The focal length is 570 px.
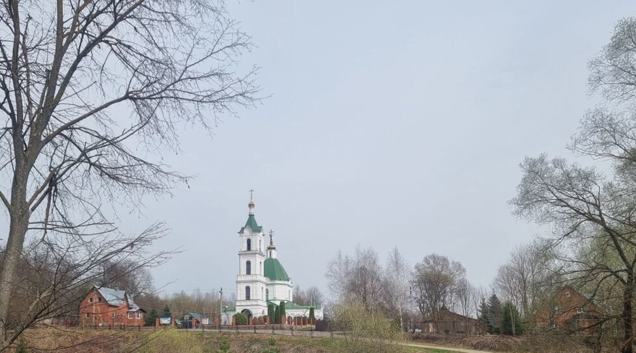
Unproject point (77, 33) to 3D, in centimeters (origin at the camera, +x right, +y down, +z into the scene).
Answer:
(-200, -119, 463)

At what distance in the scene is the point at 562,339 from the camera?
2049 centimetres

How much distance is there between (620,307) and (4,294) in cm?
2033

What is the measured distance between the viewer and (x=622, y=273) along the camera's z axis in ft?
70.1

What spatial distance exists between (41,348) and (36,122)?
1.75 metres

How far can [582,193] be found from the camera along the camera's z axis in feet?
63.8

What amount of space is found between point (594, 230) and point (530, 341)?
5.48 metres

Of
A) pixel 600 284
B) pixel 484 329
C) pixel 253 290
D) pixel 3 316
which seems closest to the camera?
pixel 3 316

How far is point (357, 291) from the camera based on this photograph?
199 feet

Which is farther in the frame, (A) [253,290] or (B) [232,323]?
(A) [253,290]

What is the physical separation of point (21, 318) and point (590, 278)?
736 inches

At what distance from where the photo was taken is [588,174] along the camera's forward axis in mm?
19293

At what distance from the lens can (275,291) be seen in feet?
249

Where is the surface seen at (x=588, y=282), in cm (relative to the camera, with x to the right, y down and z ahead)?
(907, 358, 1953)

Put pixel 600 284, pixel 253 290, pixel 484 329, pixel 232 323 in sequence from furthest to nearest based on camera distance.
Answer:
pixel 253 290 → pixel 232 323 → pixel 484 329 → pixel 600 284

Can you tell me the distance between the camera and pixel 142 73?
4905mm

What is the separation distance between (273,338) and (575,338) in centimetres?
2689

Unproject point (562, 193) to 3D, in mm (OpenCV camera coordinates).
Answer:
(8232, 575, 19601)

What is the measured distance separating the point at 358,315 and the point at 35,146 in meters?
25.1

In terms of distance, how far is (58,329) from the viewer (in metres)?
4.19

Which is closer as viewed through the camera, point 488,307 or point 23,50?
point 23,50

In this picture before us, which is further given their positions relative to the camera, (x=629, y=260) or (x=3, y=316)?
(x=629, y=260)

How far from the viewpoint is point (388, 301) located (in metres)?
61.6
